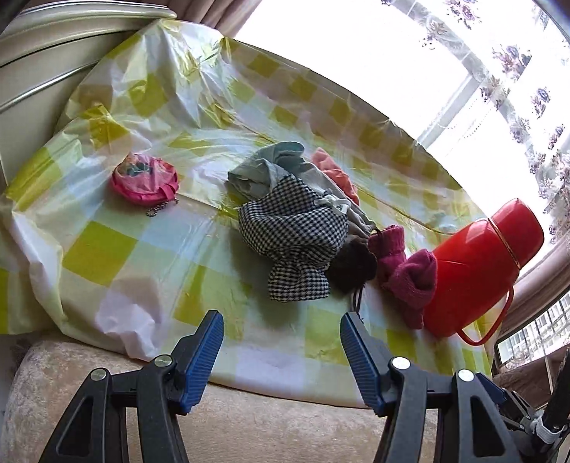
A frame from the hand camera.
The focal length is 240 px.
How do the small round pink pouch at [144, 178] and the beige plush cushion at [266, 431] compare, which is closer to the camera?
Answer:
the beige plush cushion
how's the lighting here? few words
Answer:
Bright, with a blown-out background
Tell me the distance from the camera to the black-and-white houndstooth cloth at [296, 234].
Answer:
about 19.4 centimeters
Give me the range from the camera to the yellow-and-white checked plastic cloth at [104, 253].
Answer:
about 15.5 centimeters
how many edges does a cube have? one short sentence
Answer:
A cube has 12 edges.
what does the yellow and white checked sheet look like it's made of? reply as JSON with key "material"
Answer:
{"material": "plastic"}
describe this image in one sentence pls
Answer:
Black gripper fingers reach toward an assortment of small fabric items and a shiny cylindrical object spread over a checked cloth, with a plush surface in front.
